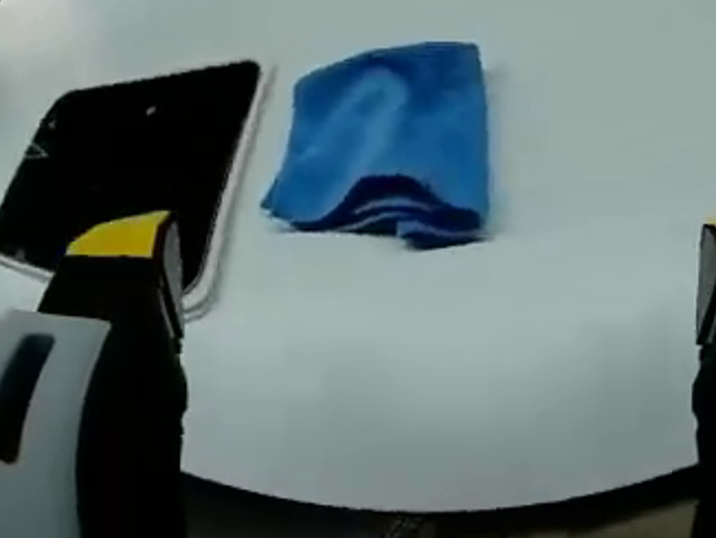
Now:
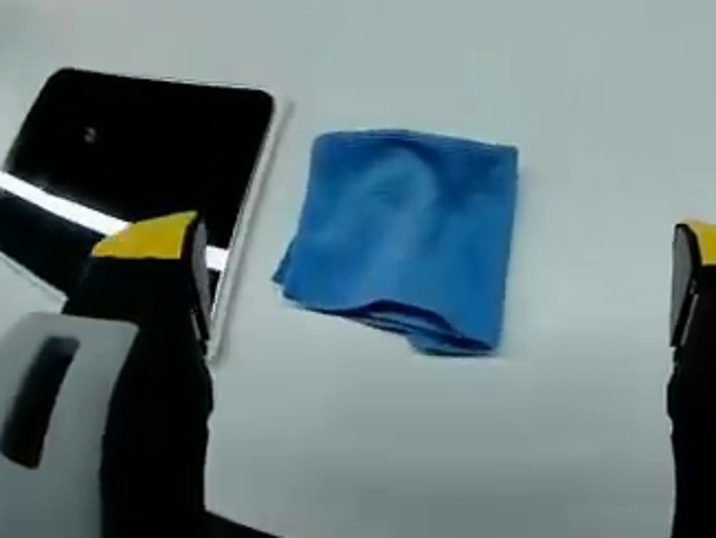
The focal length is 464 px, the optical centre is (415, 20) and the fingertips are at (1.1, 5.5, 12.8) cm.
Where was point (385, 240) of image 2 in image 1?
[365, 141]
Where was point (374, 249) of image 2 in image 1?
[355, 152]
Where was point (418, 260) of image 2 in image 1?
[397, 146]
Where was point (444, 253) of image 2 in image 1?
[421, 137]
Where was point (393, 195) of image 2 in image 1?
[369, 106]
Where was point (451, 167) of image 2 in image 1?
[420, 71]
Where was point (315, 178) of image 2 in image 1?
[298, 114]
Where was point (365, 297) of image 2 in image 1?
[349, 188]
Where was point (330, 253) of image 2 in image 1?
[314, 169]
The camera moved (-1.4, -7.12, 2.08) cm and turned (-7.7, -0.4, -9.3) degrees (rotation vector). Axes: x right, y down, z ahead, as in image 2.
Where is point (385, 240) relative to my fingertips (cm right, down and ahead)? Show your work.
In image 1: (365, 141)
Lens distortion: too large to triangulate
Depth ≈ 18.0 cm
Right of the camera ≈ -1.3 cm
Down from the camera ≈ 9.3 cm
From the fingertips = (right, down, depth) - fingertips = (-1.3, 9.3, 18.0) - (1.1, 5.5, 12.8) = (-2.4, 3.8, 5.2) cm
Between the fingers? no
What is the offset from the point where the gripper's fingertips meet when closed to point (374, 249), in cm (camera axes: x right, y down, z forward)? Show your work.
In image 1: (355, 152)
Lens distortion: too large to triangulate
Depth ≈ 17.9 cm
Right of the camera ≈ -1.7 cm
Down from the camera ≈ 9.7 cm
From the fingertips = (right, down, depth) - fingertips = (-1.7, 9.7, 17.9) - (1.1, 5.5, 12.8) = (-2.8, 4.2, 5.1) cm
Between the fingers? no
